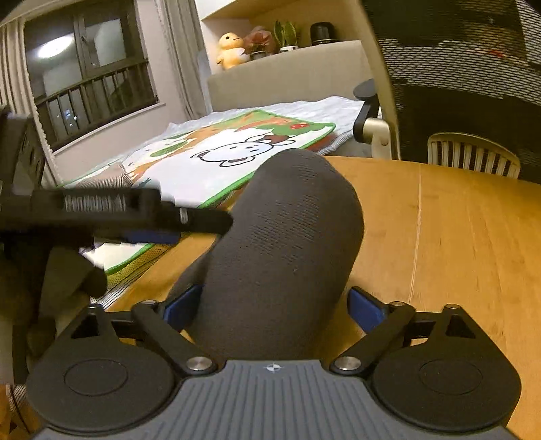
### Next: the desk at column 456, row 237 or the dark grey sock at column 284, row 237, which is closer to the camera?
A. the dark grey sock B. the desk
A.

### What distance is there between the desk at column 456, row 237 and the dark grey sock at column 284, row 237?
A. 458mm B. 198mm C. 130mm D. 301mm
B.

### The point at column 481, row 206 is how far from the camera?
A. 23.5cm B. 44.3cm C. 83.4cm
A.

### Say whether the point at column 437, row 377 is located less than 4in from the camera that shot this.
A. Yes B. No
A.

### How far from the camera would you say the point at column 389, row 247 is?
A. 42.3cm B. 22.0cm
B.

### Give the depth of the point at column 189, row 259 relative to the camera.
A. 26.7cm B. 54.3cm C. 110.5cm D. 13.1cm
A.

